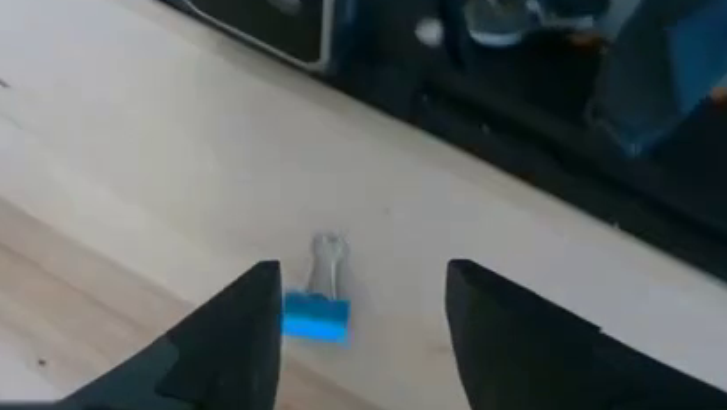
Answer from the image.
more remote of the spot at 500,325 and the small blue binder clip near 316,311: the small blue binder clip near 316,311
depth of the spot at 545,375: 72 millimetres
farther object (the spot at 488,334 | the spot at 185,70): the spot at 185,70
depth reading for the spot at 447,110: 147 millimetres
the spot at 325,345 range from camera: 129 millimetres
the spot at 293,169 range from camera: 140 millimetres
